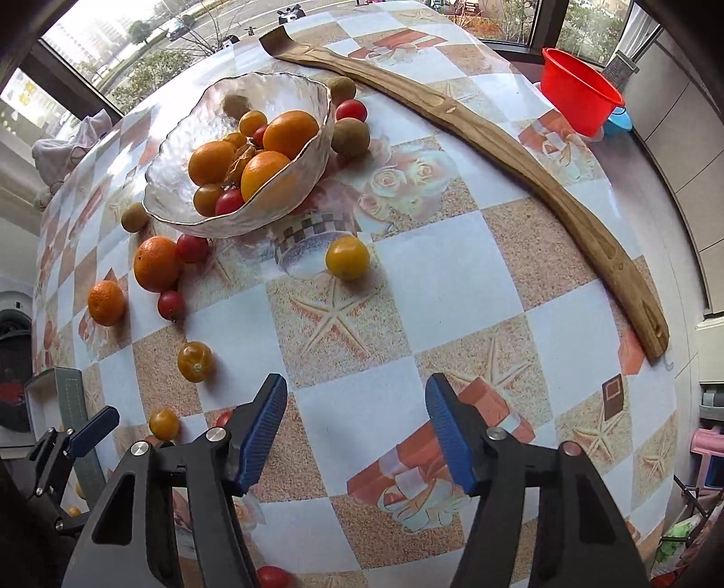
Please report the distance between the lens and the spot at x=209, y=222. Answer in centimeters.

11.7 centimeters

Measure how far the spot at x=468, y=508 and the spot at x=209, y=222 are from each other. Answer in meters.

0.203 meters

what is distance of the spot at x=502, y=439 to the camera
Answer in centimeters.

6.9 centimeters

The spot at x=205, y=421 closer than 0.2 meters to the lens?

Yep

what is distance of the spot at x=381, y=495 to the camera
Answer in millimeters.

125 millimeters

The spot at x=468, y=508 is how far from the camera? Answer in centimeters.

11.6 centimeters

